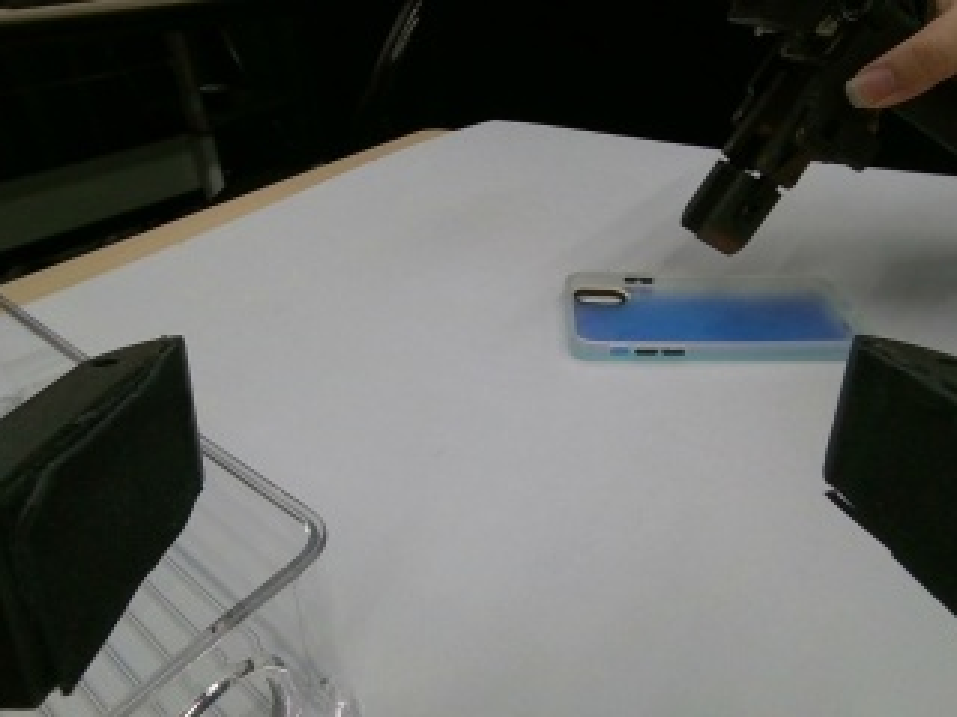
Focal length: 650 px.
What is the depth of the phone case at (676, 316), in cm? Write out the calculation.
Physical span ≈ 14.9 cm
Edge pixels: (569, 316), (850, 316)
Span in pixels = 850 − 569 = 281 px
Depth = focal length × physical span / span in pixels = 650 × 14.9 / 281 = 34.5 cm
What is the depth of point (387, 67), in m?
0.834
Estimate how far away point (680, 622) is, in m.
0.199
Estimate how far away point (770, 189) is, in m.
0.321
